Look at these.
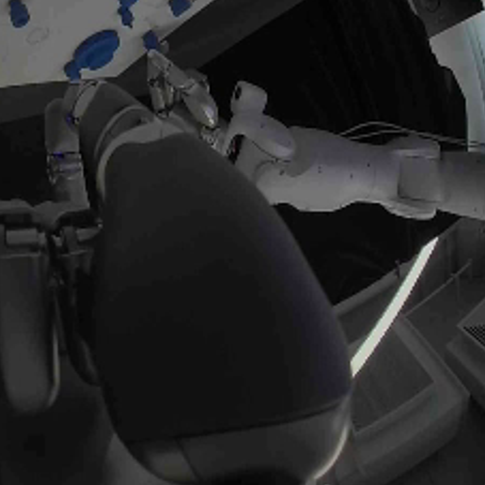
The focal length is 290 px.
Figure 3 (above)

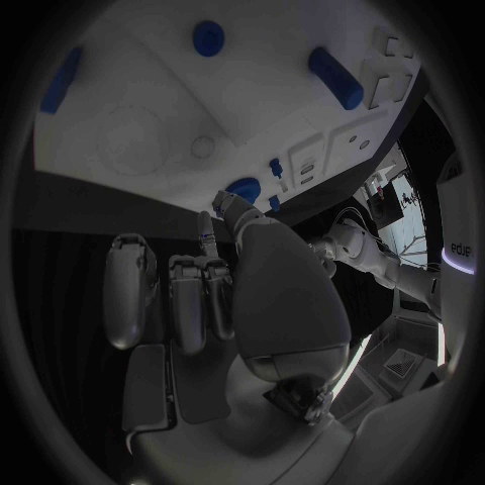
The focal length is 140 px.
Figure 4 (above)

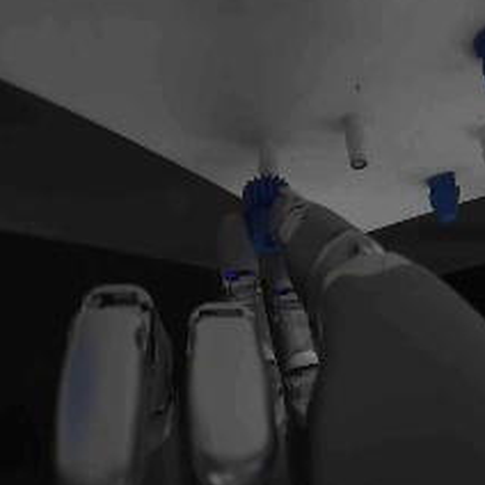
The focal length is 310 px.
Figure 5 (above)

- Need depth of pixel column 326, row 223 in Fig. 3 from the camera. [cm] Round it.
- 123cm
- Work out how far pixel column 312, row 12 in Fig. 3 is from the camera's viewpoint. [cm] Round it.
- 112cm
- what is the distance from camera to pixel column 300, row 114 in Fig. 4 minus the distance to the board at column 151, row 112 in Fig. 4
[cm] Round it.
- 4cm
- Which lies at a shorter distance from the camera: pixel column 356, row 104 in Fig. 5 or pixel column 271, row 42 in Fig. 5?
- Pixel column 271, row 42 in Fig. 5
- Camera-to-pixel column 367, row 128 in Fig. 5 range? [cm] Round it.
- 13cm
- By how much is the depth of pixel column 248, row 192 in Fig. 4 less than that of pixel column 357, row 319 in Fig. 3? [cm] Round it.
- 254cm
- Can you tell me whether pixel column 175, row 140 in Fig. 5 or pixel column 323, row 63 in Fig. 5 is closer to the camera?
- Pixel column 323, row 63 in Fig. 5
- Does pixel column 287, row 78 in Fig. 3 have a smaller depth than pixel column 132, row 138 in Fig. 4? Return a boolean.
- False
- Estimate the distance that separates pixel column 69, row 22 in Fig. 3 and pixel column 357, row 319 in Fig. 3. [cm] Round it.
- 293cm
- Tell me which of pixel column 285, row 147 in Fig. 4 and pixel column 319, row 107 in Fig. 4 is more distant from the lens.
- Pixel column 285, row 147 in Fig. 4
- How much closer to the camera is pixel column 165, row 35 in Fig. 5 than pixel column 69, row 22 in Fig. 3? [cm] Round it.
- 11cm
